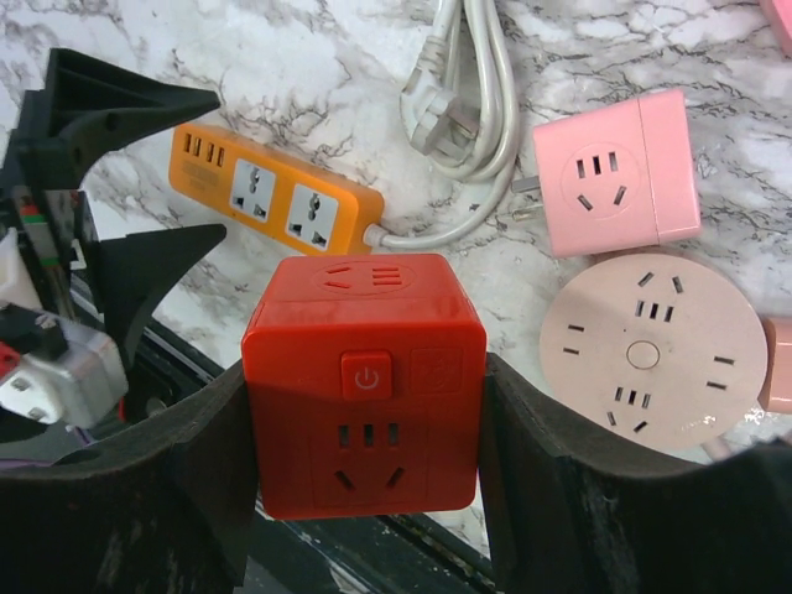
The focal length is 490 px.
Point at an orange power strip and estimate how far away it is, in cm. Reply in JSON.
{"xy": [285, 197], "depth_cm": 30.8}
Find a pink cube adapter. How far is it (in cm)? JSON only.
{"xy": [616, 180], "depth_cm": 19.8}
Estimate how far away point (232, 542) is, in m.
0.106
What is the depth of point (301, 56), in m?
0.318
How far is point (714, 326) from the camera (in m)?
0.220
